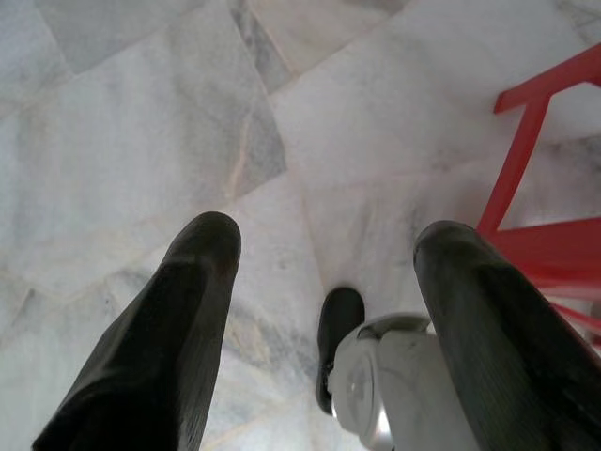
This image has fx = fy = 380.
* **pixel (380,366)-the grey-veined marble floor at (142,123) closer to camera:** Pixel (380,366).
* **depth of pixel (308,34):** 66 centimetres.
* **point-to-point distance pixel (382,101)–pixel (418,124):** 7 centimetres.
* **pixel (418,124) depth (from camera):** 64 centimetres.
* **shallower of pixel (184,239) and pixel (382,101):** Pixel (184,239).
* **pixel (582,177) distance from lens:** 63 centimetres.
